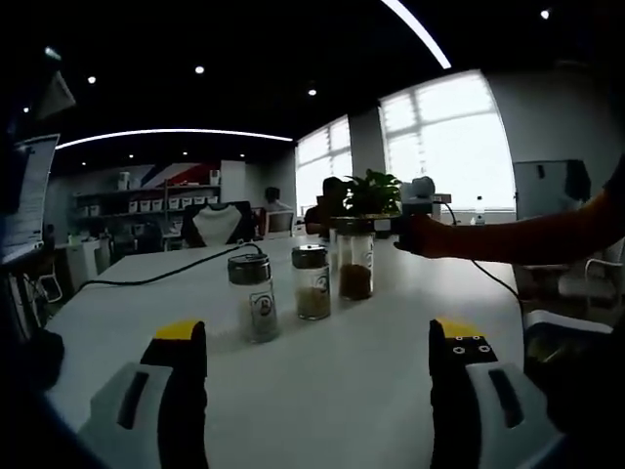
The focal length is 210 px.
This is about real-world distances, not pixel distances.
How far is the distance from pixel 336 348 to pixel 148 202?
17.052 feet

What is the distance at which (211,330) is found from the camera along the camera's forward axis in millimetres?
200

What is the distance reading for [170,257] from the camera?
0.677m

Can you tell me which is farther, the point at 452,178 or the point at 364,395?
the point at 452,178

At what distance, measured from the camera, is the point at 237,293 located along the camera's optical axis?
0.179 meters

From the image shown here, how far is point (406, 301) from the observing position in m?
0.270

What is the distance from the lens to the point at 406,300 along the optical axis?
0.272m

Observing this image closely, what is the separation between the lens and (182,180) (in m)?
4.111

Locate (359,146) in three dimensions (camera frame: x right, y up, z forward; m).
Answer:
(0.628, 1.359, 2.943)

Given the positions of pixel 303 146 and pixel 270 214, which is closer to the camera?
pixel 270 214

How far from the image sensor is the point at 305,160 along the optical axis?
4148 mm

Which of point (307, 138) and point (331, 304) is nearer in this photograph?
point (331, 304)

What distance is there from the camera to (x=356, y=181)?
104.7 cm

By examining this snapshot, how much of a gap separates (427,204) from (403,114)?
2.741 m

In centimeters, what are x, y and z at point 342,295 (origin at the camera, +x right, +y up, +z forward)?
(3.5, -9.4, 30.4)

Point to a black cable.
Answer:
(156, 277)

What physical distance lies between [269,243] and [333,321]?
839 millimetres

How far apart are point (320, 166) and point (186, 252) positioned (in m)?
3.349
